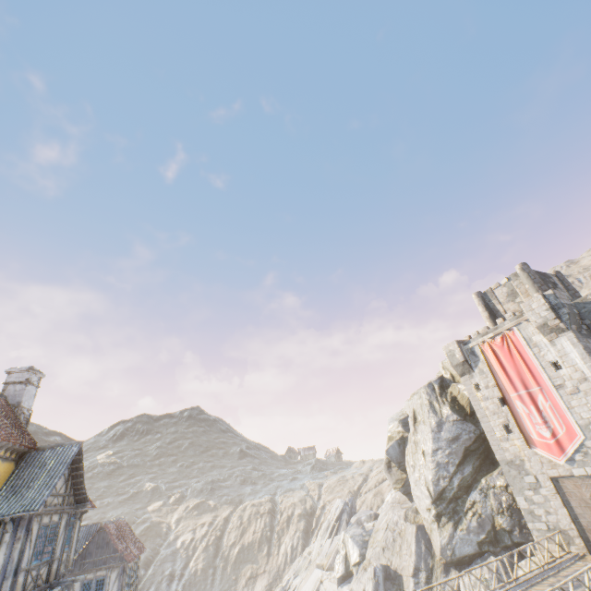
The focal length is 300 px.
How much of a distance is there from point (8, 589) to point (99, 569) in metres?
16.3

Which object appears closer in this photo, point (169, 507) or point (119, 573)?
point (119, 573)

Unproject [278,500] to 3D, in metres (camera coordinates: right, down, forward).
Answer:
(-3.80, 45.67, 65.69)

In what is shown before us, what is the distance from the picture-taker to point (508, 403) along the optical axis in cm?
2225

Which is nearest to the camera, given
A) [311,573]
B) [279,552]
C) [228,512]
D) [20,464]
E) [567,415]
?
[20,464]

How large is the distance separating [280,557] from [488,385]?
44.8m

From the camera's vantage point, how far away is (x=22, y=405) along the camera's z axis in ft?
56.6

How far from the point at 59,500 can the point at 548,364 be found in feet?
100

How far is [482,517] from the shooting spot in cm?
2359

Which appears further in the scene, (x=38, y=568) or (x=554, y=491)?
(x=554, y=491)

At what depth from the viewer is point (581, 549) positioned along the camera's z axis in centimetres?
1791

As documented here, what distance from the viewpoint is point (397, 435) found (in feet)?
118

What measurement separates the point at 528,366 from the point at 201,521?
66888 millimetres

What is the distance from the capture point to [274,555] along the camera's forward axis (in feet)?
155

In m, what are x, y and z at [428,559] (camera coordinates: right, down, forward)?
(12.09, 23.89, 26.78)

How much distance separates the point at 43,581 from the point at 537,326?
103 ft

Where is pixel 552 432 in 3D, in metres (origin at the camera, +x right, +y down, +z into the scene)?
(17.07, 9.10, 19.61)

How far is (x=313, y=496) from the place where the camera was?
64.2 metres

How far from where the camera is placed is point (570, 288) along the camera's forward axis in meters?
28.1

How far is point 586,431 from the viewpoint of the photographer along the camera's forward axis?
18203 millimetres

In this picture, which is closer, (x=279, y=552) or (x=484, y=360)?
(x=484, y=360)

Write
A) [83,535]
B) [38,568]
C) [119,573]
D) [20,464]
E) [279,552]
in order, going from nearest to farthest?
[38,568]
[20,464]
[119,573]
[83,535]
[279,552]

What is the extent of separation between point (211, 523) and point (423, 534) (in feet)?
156
